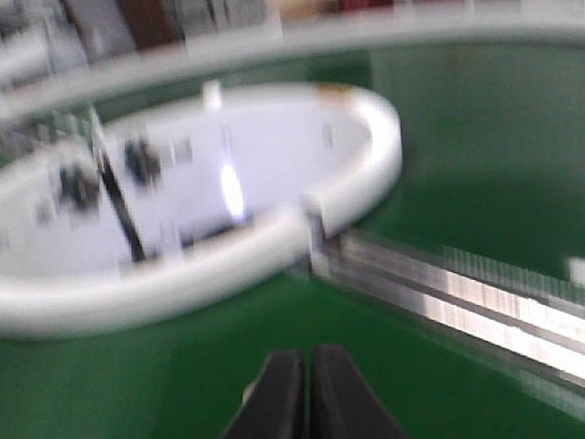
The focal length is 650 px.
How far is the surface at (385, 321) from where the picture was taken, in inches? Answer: Approximately 22.4in.
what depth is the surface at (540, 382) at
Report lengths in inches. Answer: Somewhere near 18.5in.
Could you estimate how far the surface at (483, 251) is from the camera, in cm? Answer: Around 63.9cm.
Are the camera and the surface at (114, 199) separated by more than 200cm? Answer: No
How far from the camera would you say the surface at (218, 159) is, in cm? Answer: 117.7cm from the camera.
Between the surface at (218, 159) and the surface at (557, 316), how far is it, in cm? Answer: Roughly 75.9cm in a straight line.
